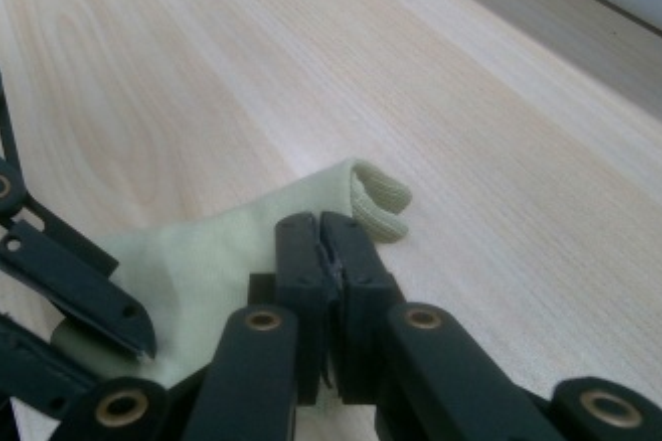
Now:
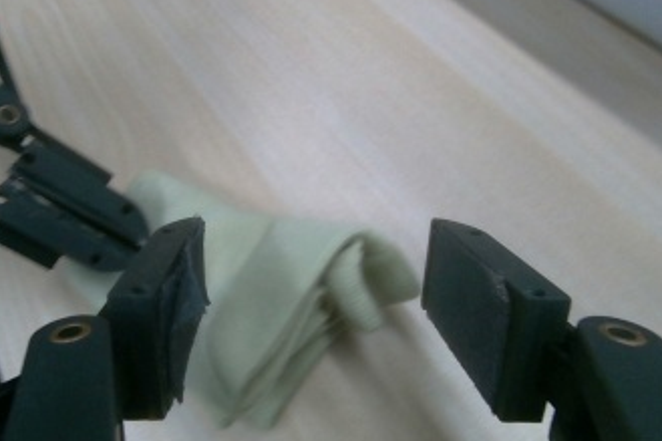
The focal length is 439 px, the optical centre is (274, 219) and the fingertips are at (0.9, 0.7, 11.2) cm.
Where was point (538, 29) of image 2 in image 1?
[595, 48]
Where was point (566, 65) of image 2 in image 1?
[629, 85]
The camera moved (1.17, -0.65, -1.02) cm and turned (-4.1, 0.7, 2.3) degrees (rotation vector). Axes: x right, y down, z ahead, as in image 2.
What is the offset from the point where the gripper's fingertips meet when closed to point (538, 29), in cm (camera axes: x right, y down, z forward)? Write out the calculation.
In image 1: (595, 48)
Lens distortion: small
With the camera's turn undone = (595, 48) rotated by (4.1, -0.7, -2.3) degrees = (589, -1)
Disparity in x = 589 - 538 = 51 px
Pixels from centre = 589 - 274 = 315 px
Depth = (focal length * move right - pixels from centre * move ahead) / disparity = (439 * 1.17 - 315 * (-1.02)) / 51 = (513.63 - (-321.3)) / 51 = 834.93 / 51 = 16.4 cm
Right of the camera = (x - centre x) * depth / focal length = (538 - 274) * 16.4 / 439 = 9.9 cm
Down from the camera = (y - centre y) * depth / focal length = (29 - 219) * 16.4 / 439 = -7.1 cm
From the fingertips = (right, down, depth) - fingertips = (9.9, -7.1, 16.4) - (0.9, 0.7, 11.2) = (9.0, -7.8, 5.2) cm
Would closing now pinch that exact spot? no
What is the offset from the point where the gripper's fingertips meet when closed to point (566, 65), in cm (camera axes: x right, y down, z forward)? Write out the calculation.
In image 1: (629, 85)
Lens distortion: small
With the camera's turn undone = (629, 85) rotated by (4.1, -0.7, -2.3) degrees = (623, 37)
Disparity in x = 623 - 566 = 57 px
Pixels from centre = 623 - 274 = 349 px
Depth = (focal length * move right - pixels from centre * move ahead) / disparity = (439 * 1.17 - 349 * (-1.02)) / 57 = (513.63 - (-355.98)) / 57 = 869.61 / 57 = 15.3 cm
Right of the camera = (x - centre x) * depth / focal length = (566 - 274) * 15.3 / 439 = 10.2 cm
Down from the camera = (y - centre y) * depth / focal length = (65 - 219) * 15.3 / 439 = -5.4 cm
From the fingertips = (right, down, depth) - fingertips = (10.2, -5.4, 15.3) - (0.9, 0.7, 11.2) = (9.3, -6.1, 4.1) cm
Would closing now pinch that exact spot? no
